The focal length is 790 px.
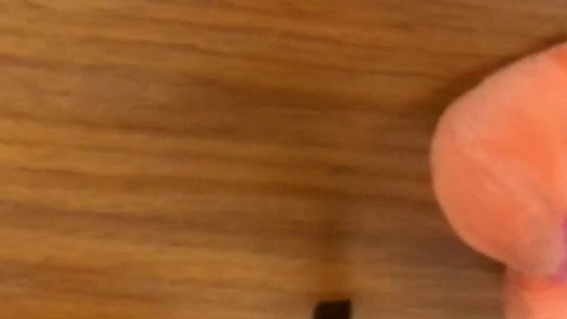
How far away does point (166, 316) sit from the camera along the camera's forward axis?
0.169 m

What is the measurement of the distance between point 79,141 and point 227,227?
3.2cm

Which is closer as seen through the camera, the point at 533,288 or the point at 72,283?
the point at 533,288

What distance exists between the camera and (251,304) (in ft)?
0.549

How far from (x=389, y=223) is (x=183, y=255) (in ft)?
0.138

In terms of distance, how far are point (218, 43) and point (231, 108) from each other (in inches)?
0.48

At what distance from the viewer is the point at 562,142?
13.7 centimetres

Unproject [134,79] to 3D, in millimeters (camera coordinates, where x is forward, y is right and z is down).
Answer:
(156, -27, -14)

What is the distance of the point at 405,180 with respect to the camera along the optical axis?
0.159m

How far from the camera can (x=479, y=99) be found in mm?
143

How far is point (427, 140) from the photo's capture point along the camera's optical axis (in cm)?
15.6

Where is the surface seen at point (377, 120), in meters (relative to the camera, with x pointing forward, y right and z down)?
(0.156, 0.019, -0.008)

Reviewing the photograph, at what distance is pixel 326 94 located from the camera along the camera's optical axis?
155 millimetres

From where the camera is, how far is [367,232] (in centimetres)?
16.2

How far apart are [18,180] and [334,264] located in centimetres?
6.2

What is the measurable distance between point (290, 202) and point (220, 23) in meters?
0.036

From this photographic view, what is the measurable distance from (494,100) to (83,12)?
0.075 m

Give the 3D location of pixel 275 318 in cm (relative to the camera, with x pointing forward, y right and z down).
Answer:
(16.8, -0.2, 3.4)

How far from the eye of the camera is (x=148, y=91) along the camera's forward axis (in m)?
0.156
